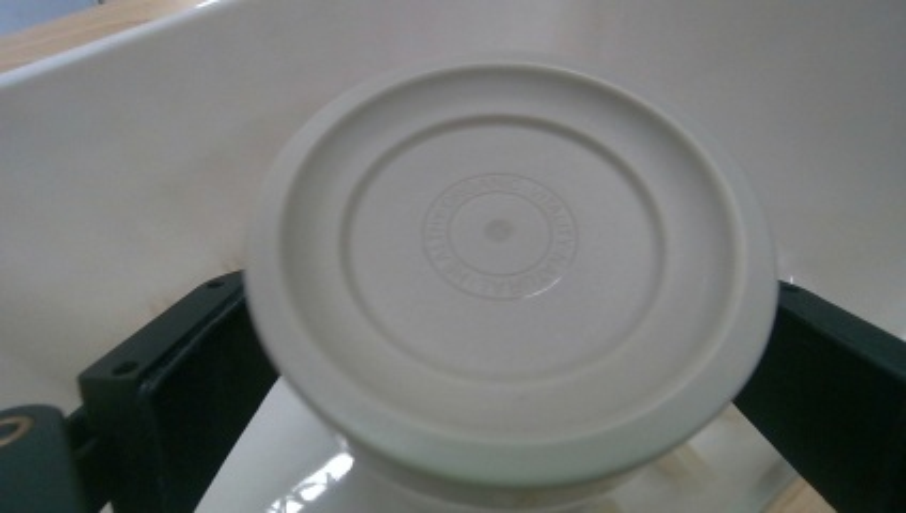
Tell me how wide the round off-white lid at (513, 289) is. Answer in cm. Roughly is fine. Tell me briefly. The round off-white lid at (513, 289) measures 7 cm across.
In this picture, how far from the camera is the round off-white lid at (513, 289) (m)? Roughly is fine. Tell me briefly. The estimated depth of the round off-white lid at (513, 289) from the camera is 0.07 m.
